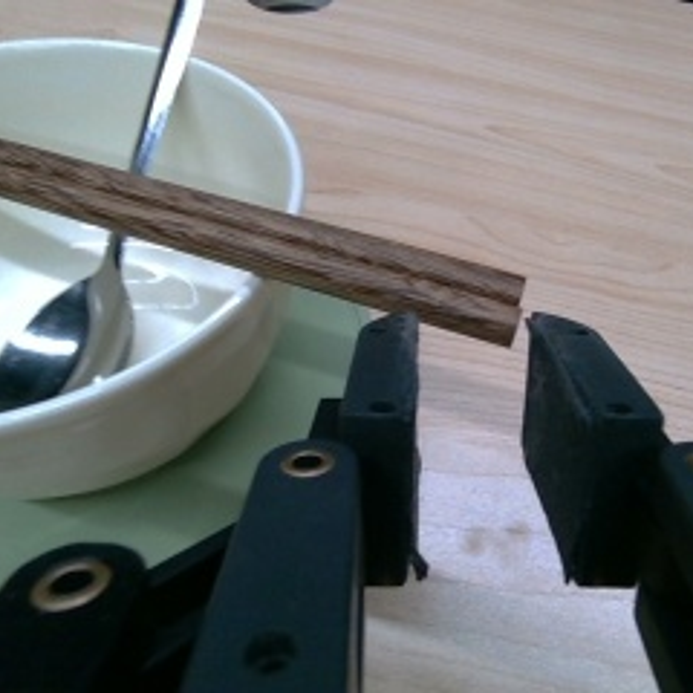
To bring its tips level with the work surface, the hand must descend 2.6 inches.
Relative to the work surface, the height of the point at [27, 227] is 1.1 inches.
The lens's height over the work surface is 6.2 inches.
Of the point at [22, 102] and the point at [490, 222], the point at [22, 102] is higher.
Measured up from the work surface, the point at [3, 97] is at 2.4 inches.
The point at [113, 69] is 2.5 inches above the work surface.
